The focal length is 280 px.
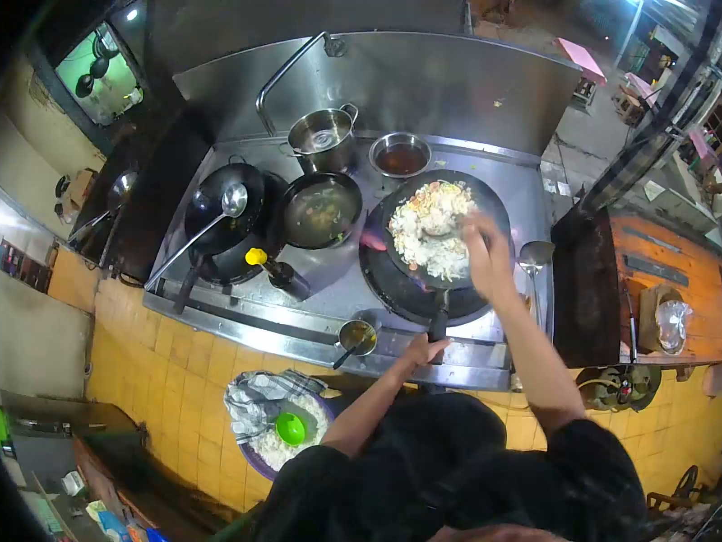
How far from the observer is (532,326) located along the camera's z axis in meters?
0.322

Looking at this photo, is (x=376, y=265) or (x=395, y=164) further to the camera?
(x=395, y=164)

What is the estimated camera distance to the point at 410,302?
0.730 m

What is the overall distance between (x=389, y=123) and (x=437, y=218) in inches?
19.14

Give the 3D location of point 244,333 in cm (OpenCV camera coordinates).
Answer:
(-35.9, 18.8, 78.8)

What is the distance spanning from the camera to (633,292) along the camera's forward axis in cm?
54.9

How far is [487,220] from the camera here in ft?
1.233

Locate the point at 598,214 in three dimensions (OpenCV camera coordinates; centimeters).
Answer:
(84.9, -20.8, 71.6)

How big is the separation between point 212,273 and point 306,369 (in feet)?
2.455

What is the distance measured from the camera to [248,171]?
34.85 inches

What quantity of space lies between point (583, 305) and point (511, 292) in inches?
31.92

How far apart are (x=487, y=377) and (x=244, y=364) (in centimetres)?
135.8

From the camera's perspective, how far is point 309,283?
0.850 meters

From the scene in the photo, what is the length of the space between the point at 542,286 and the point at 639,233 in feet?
1.496

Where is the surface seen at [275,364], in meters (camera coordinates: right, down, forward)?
(-0.488, 0.517, 1.453)

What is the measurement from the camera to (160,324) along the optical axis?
1751 millimetres

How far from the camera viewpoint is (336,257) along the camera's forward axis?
872 millimetres

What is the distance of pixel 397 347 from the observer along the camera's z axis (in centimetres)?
76.8

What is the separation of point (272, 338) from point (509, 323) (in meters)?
0.648
